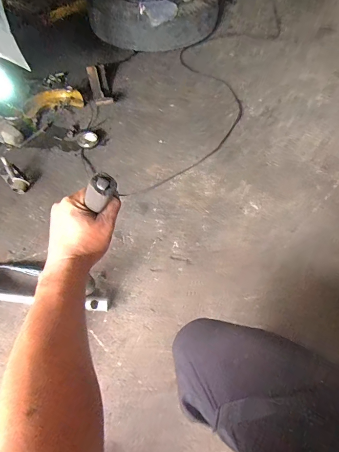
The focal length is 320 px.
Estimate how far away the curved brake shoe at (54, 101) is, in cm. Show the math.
Edges: (23, 110), (82, 97)
Real span across the line of sight: about 26.3 cm
Span in pixels = sqrt((82 - 23)^2 + (110 - 97)^2) = 60 px
Depth = focal length * real span / span in pixels = 320 * 26.3 / 60 = 140.3 cm
